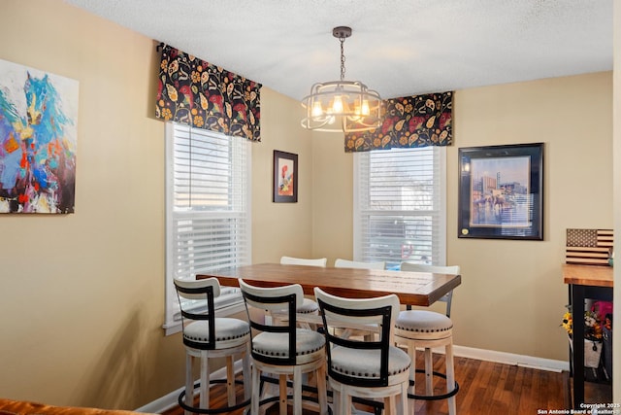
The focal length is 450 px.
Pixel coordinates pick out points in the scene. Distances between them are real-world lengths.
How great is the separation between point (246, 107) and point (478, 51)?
1865 millimetres

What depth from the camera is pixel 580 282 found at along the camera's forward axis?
2719 millimetres

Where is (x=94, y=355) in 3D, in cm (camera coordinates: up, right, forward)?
(-87, -128, 267)

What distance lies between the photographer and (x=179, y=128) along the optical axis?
130 inches

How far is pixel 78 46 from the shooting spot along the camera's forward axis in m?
2.58

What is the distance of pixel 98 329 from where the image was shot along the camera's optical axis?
106 inches

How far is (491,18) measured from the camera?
265cm

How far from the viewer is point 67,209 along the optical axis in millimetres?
2500

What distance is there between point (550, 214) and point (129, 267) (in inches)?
132

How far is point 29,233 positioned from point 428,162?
335 centimetres

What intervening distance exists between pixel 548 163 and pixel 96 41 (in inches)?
140

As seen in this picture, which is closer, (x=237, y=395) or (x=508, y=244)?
(x=237, y=395)

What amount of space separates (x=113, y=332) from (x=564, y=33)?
11.2 feet

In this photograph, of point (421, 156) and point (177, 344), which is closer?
point (177, 344)

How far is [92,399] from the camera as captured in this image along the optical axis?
2652mm

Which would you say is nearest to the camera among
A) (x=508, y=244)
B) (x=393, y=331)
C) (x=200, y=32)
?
(x=393, y=331)

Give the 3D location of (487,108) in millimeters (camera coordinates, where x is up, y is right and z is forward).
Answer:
(896, 1603, 4082)

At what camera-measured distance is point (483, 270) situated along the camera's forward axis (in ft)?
13.4

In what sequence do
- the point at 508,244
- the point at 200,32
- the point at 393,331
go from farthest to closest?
the point at 508,244 > the point at 200,32 > the point at 393,331

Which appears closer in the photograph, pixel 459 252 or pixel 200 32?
pixel 200 32

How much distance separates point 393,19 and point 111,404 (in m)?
2.88

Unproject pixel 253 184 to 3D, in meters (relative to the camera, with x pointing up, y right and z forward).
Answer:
(0.21, -0.51, 4.02)

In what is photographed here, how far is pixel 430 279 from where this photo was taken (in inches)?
109
